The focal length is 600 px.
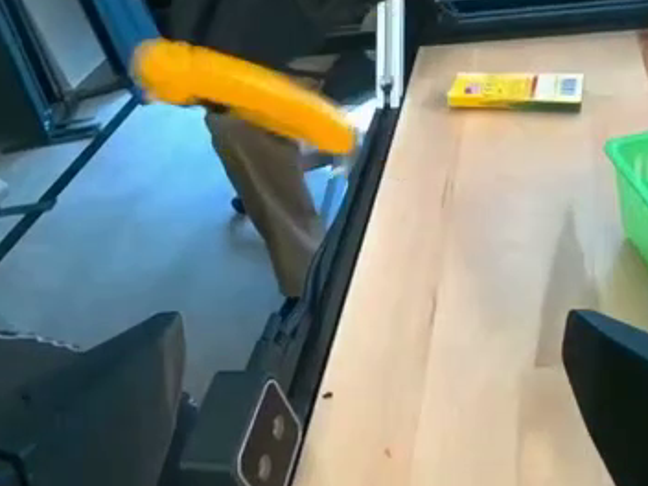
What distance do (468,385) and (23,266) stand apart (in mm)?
1907

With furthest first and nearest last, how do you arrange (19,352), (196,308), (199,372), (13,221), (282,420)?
(13,221) → (196,308) → (199,372) → (19,352) → (282,420)

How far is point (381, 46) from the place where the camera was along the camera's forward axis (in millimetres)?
488

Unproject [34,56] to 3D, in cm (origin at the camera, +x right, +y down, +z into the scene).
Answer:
(-125.6, -81.0, 256.5)

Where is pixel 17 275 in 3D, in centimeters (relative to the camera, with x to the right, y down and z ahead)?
(-95.6, 10.0, 186.6)

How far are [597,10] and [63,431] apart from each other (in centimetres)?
55.0

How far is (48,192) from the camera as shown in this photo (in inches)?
86.77

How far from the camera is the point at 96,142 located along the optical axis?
2427mm

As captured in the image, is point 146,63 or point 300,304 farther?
point 300,304

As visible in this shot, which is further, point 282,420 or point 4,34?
point 4,34

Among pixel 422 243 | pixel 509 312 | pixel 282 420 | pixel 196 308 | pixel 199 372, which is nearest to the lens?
pixel 282 420

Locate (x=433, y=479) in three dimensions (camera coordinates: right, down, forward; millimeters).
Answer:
(46, 99, 252)

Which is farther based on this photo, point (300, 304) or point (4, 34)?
point (4, 34)

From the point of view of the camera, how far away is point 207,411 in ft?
0.779

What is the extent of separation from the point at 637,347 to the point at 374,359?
221mm

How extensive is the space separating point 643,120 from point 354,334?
0.842 feet

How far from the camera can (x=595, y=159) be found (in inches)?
15.13

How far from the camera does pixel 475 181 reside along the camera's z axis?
0.392 metres

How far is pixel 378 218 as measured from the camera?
38.6 cm

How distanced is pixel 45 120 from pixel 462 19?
2.438 m

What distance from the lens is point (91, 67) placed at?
9.500 ft

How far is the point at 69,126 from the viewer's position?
2.599 metres

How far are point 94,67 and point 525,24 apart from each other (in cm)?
281.4
